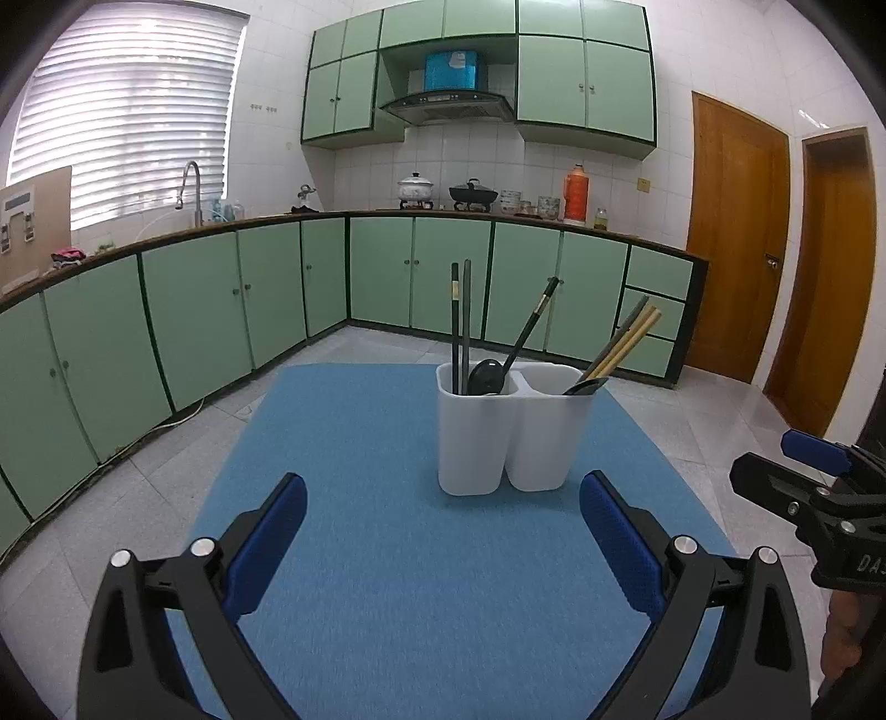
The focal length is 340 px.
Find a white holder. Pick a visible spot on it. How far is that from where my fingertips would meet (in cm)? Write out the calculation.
Where the fingertips would meet: at (443, 466), depth ~ 13.1 cm
White holder: at (475, 426), depth ~ 28.4 cm
Forward = object depth - fingertip depth = 28.4 - 13.1 = 15.3 cm
Right of the fingertips ~ 2.7 cm
Down from the fingertips ~ 0.6 cm
Total distance = sqrt(forward**2 + right**2 + down**2) = sqrt(15.3**2 + 2.7**2 + 0.6**2) = 15.5 cm
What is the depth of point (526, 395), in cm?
28.1
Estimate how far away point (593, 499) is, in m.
0.096
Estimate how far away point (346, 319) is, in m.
2.196
